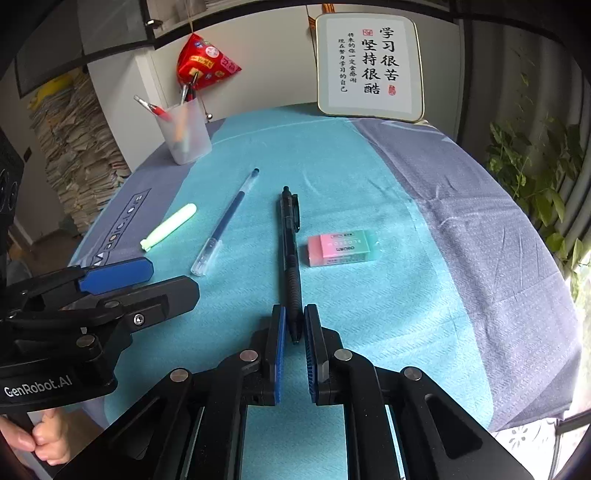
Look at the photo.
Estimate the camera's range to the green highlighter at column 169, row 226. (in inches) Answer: 7.6 inches
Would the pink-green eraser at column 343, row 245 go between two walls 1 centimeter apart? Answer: no
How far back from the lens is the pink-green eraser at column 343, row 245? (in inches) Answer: 5.7 inches
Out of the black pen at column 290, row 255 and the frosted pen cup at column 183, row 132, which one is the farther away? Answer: the frosted pen cup
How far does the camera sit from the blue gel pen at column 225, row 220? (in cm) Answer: 19.1 centimeters
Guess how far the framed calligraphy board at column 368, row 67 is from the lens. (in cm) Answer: 28.5 centimeters
